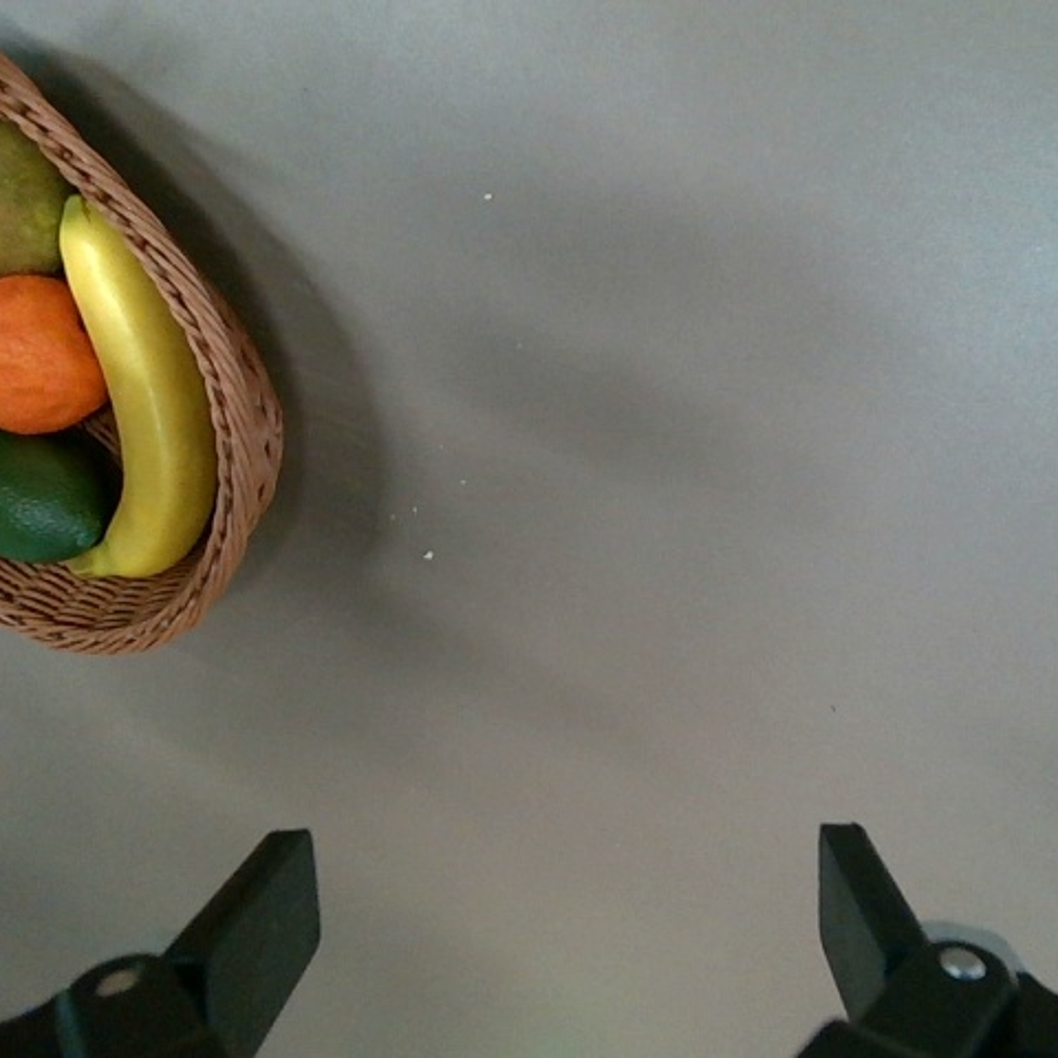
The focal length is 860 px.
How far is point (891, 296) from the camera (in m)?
0.353
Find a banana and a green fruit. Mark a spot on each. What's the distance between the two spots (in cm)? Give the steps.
Banana: at (142, 347), depth ≈ 39.1 cm
Green fruit: at (29, 497), depth ≈ 41.3 cm
Gap across the image ≈ 9.6 cm
Depth gap = 41.3 - 39.1 = 2.2 cm
Straight-line distance = √(gap across the image² + depth gap²) = √(9.6² + 2.2²) = 9.8 cm
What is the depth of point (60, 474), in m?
0.419
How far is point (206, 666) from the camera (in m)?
0.506
